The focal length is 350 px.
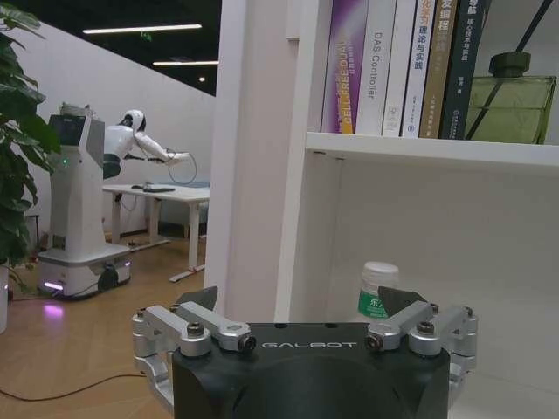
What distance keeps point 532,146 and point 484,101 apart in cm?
13.2

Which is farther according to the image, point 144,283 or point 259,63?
point 144,283

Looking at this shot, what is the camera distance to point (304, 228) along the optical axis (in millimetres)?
409

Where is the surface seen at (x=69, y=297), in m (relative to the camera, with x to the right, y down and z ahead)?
(-1.440, 0.575, 2.323)

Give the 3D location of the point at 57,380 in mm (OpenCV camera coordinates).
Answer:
(-1018, 763, 1550)

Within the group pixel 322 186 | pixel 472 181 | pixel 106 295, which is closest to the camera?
pixel 322 186

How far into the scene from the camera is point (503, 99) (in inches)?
15.82

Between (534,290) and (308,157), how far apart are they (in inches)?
16.38

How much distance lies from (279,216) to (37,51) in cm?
366.7

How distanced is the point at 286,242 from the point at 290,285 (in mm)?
50

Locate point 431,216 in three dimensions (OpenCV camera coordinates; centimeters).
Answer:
(24.6, 0.6, 55.3)

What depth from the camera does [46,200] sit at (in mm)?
3239

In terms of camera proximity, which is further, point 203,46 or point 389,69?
point 203,46

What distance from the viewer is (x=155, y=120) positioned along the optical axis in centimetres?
447.1

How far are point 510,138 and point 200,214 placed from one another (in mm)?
4017

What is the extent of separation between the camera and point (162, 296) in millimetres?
2570

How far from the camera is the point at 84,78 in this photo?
3.565m

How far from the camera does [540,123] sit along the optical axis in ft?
1.286

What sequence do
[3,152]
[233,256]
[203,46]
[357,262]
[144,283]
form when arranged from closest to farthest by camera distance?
[357,262], [233,256], [3,152], [144,283], [203,46]

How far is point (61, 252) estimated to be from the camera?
2.341 meters

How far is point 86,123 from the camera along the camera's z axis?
225.8 centimetres

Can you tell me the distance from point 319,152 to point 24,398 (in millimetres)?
1730

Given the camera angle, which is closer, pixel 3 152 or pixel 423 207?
pixel 423 207
